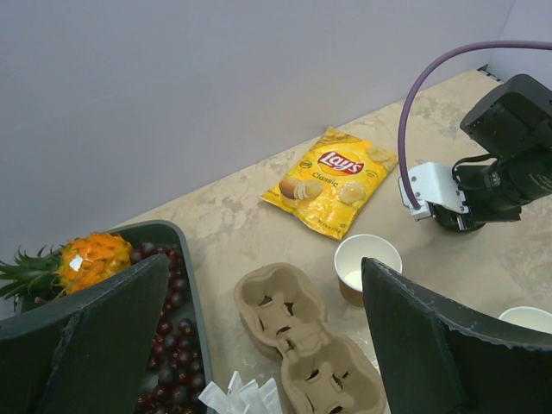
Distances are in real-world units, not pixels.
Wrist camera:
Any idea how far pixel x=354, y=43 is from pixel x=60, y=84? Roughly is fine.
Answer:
Approx. 49 centimeters
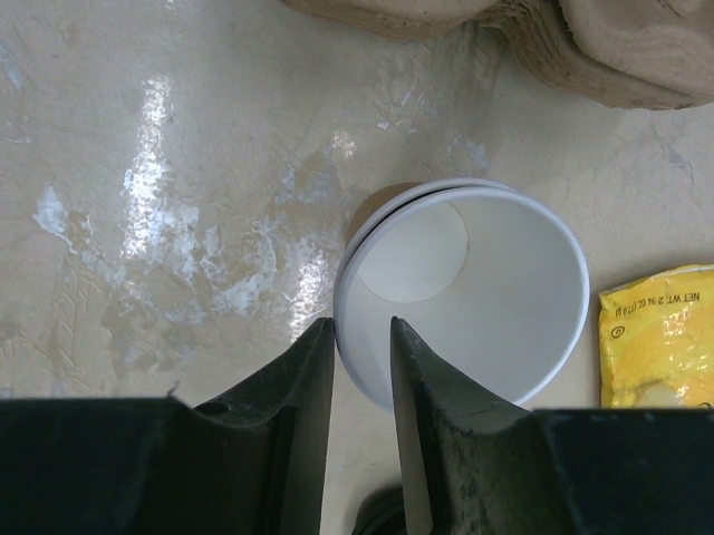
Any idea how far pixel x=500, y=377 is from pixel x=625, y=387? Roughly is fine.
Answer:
Approx. 16 centimeters
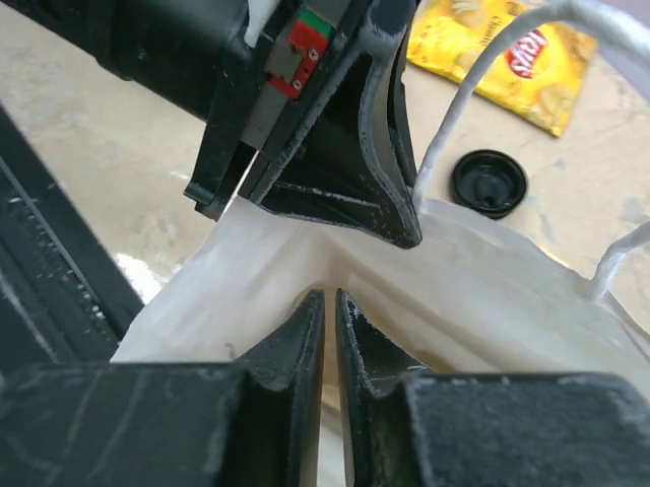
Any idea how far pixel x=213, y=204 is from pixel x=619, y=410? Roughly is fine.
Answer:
Approx. 14 centimeters
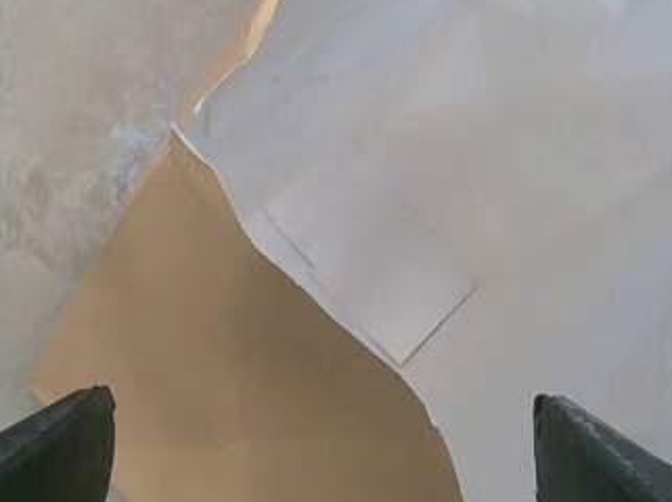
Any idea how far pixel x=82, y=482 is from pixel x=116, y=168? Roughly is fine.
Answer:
Approx. 30 centimeters
